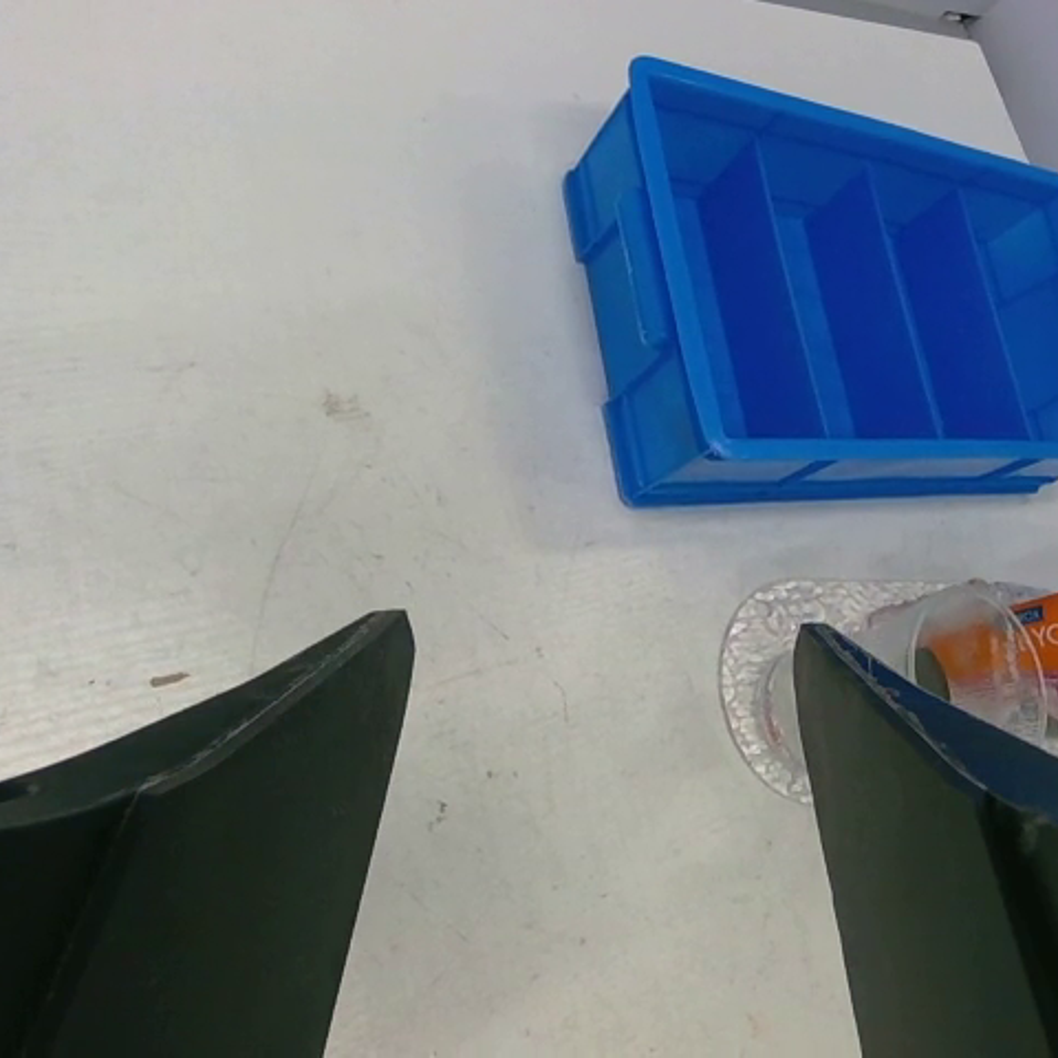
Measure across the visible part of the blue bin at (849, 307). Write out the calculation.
True span ~ 20.7 cm
Edge pixels: (852, 115), (865, 496)
Apparent span = sqrt((865 - 852)**2 + (496 - 115)**2) = 381 px
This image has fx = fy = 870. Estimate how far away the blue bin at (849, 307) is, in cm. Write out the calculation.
Distance from the camera = focal length * true span / apparent span = 870 * 20.7 / 381 = 47.3 cm
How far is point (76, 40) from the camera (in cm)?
35.6
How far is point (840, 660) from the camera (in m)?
0.119
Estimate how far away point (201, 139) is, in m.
0.371
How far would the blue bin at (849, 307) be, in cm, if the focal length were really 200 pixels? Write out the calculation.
Distance from the camera = focal length * true span / apparent span = 200 * 20.7 / 381 = 10.9 cm
